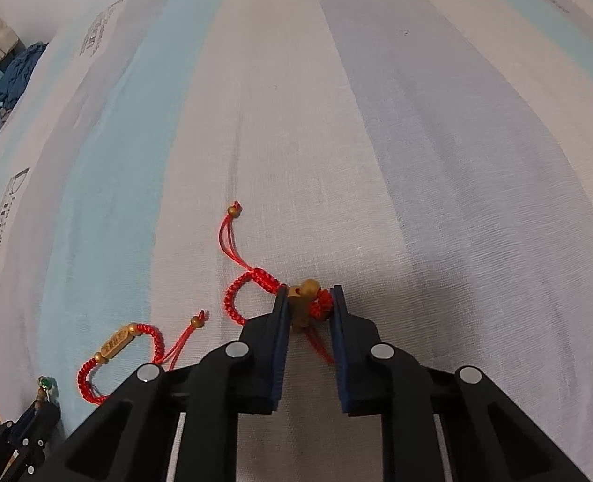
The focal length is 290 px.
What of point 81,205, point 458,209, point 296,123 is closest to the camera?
point 458,209

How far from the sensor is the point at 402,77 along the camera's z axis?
0.630 ft

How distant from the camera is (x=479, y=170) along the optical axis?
0.146m

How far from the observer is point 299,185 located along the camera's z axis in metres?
0.169

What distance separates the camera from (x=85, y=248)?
0.631 feet

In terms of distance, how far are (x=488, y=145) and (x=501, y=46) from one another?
168 millimetres

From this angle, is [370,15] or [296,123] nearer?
[296,123]

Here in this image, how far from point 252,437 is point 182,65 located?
0.354 meters

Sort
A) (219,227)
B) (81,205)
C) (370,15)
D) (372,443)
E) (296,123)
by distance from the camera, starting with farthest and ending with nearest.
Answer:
(370,15) > (81,205) > (296,123) > (219,227) > (372,443)

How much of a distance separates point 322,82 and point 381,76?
48 mm

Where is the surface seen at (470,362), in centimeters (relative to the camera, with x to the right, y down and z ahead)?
(8.1, 5.9, 11.0)

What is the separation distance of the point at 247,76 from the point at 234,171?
114mm

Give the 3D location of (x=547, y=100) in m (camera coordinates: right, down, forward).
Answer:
(0.215, -0.118, 0.154)

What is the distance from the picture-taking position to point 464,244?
13.2cm

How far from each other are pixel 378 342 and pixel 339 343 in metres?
0.012

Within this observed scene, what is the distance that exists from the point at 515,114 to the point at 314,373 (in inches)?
8.79

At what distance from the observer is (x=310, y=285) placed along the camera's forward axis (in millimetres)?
119

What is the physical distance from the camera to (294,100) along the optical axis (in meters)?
0.203

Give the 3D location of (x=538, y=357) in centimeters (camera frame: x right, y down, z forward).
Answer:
(12.1, 6.2, 9.9)

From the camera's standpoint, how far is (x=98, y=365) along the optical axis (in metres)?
0.144

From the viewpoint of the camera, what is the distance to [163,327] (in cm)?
14.9

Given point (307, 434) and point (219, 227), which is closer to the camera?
point (307, 434)

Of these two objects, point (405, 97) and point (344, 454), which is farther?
point (405, 97)
